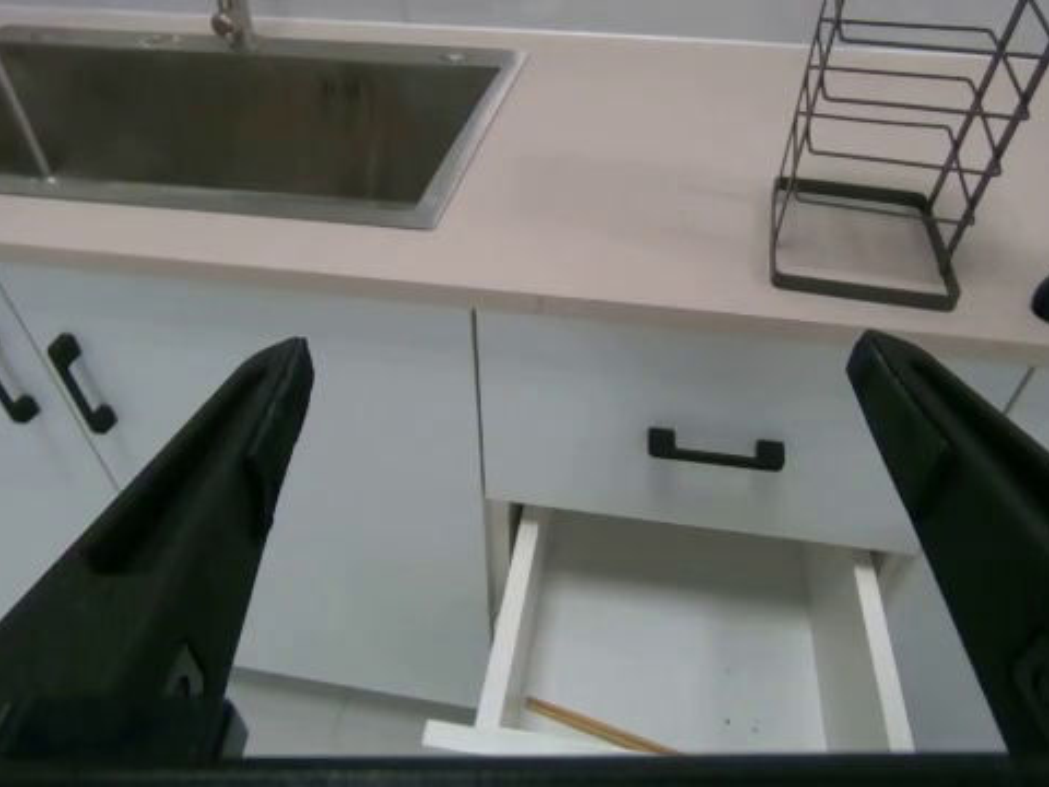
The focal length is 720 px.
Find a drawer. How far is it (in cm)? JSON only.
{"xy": [700, 635], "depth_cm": 73.2}
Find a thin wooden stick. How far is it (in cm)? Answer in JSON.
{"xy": [545, 709], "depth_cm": 67.3}
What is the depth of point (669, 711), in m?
0.68
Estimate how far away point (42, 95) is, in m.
0.92
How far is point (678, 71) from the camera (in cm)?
80.7
